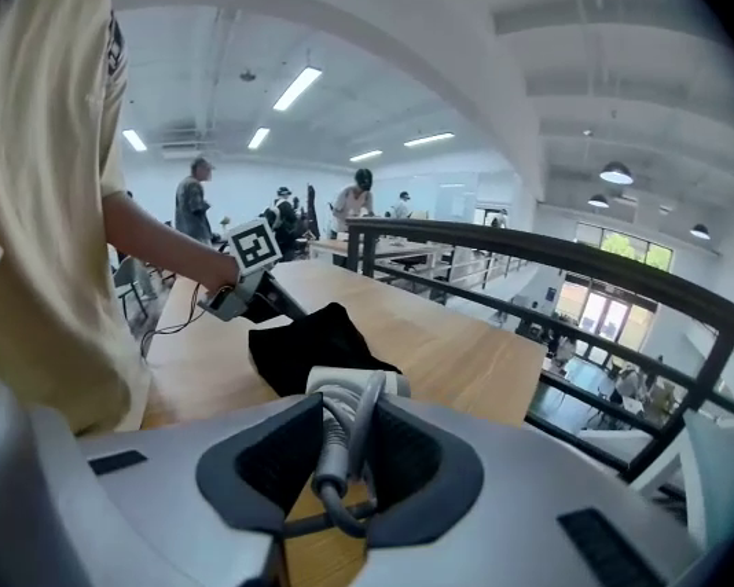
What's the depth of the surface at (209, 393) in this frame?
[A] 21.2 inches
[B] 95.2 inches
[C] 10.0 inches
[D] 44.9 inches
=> C
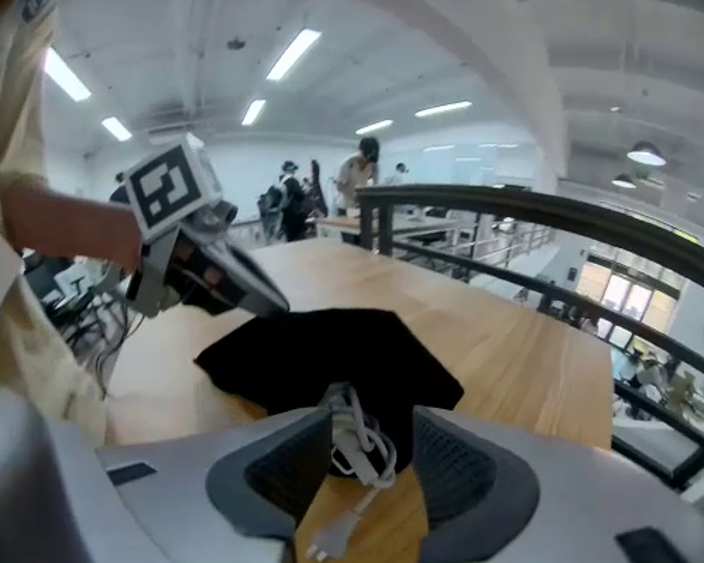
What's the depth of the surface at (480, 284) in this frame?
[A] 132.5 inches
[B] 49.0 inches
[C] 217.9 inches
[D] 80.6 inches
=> D
